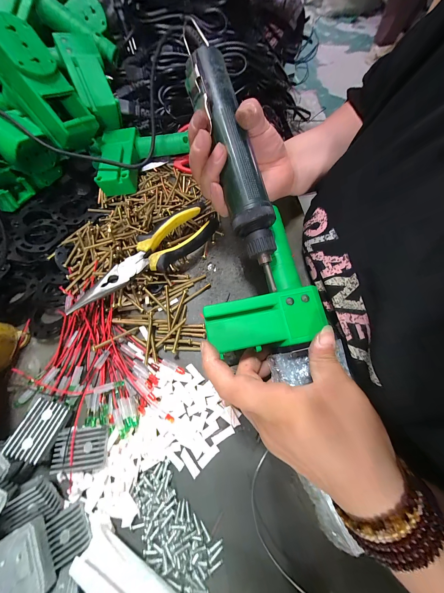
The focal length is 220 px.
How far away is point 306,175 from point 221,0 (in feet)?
1.384

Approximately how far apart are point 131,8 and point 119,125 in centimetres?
21.9

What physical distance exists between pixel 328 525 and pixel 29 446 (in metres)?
0.257

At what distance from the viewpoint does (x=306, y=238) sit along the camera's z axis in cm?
25.3

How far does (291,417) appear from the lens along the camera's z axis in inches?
5.55

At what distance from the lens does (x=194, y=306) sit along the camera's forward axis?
0.844 ft

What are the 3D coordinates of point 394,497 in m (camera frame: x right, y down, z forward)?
(0.096, 0.112, 0.122)

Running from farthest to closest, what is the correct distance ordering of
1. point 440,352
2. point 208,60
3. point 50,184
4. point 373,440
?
point 50,184 > point 208,60 > point 440,352 > point 373,440

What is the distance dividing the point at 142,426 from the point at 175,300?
0.431ft

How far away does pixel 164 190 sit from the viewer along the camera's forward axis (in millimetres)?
315

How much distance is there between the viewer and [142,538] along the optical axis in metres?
0.179

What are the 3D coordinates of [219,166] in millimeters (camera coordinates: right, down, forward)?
(-2, -119, 201)

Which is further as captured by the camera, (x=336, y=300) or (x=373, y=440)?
(x=336, y=300)

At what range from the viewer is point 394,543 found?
118mm

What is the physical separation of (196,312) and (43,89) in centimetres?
31.7

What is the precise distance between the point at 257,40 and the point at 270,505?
0.706 m

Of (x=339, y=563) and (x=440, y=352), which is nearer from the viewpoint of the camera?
(x=440, y=352)

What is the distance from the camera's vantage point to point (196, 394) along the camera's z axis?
220 millimetres

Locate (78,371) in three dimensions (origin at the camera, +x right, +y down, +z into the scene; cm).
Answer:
(-15.0, 7.9, 22.8)

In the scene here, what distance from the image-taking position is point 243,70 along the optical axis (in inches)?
15.04

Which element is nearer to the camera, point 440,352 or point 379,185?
point 440,352

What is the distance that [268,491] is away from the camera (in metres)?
0.189

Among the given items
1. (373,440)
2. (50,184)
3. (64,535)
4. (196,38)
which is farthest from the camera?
(50,184)
